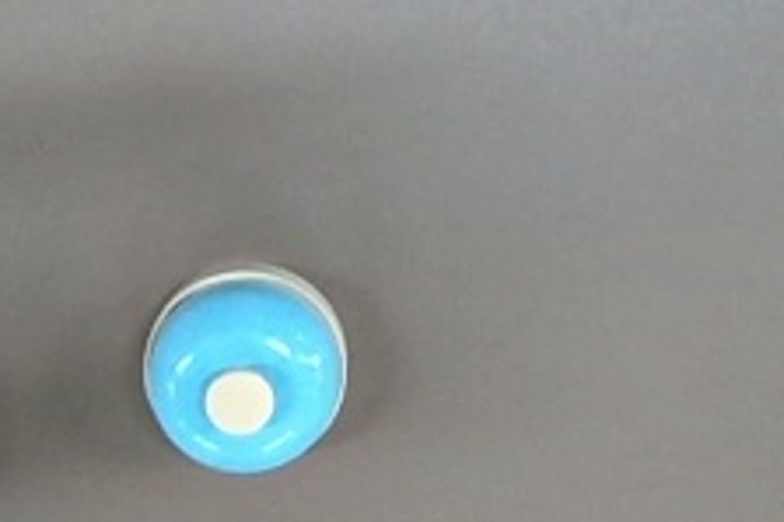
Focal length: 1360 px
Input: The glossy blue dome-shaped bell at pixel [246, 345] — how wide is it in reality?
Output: about 6 centimetres
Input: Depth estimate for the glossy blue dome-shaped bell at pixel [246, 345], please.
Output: about 40 centimetres
